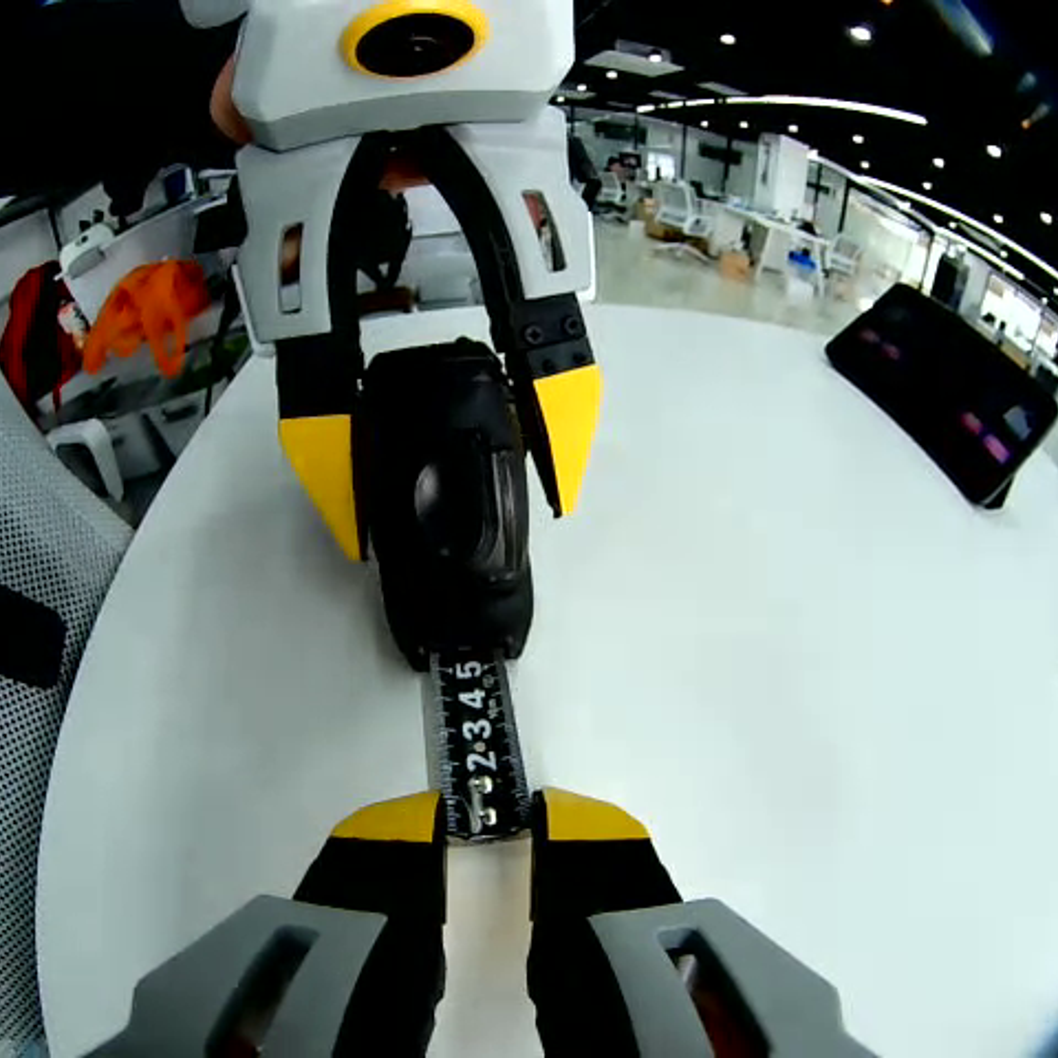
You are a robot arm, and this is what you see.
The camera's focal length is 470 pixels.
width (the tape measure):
23 mm
